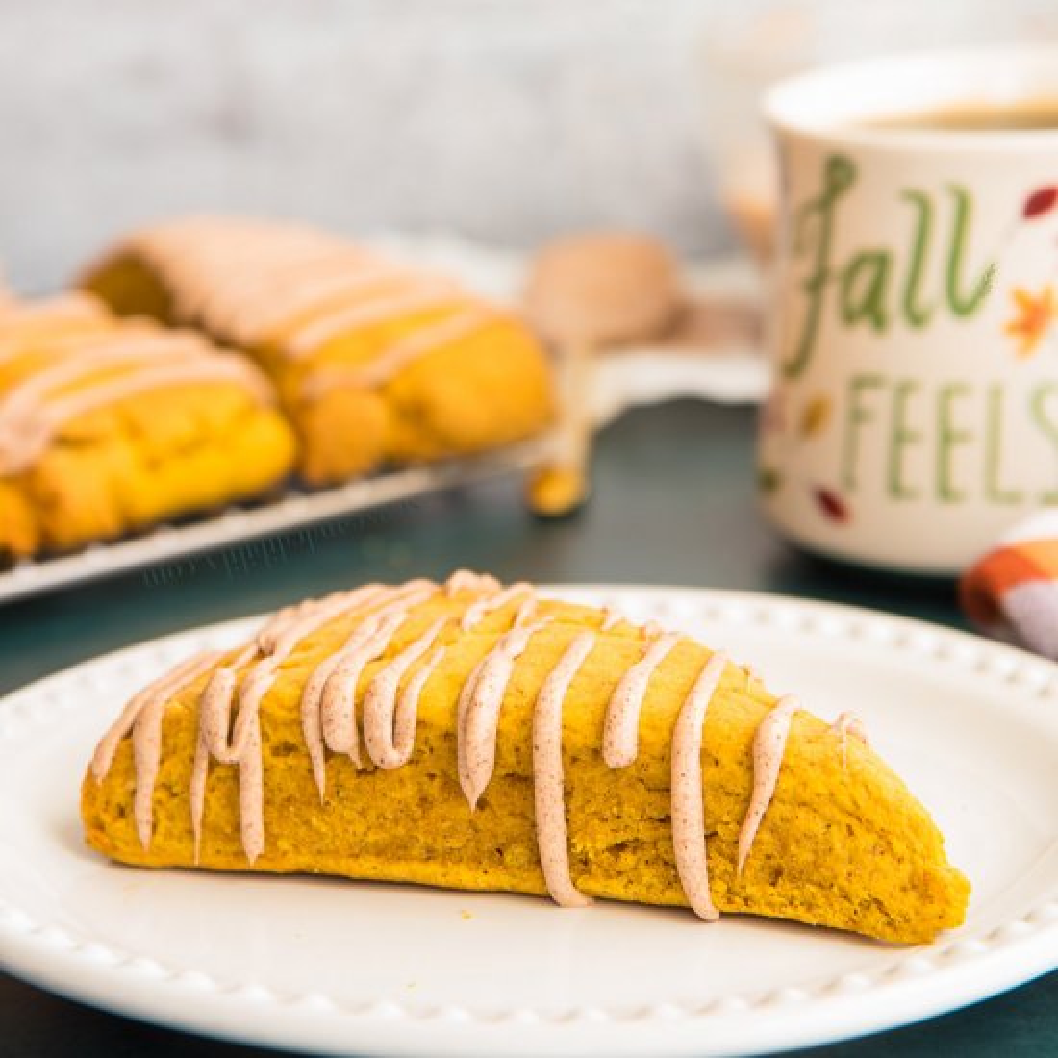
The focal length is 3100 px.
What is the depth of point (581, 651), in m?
0.396
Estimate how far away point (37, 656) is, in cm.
51.1
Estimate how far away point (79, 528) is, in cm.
51.9
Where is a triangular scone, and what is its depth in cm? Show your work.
Location: (514, 766)
Edge pixels: (122, 720), (930, 820)
Size in pixels = sqrt((930 - 122)**2 + (820 - 720)**2) = 814 px
Real size ~ 10.3 cm
Depth = focal length * real size / size in pixels = 3100 * 10.3 / 814 = 39.2 cm
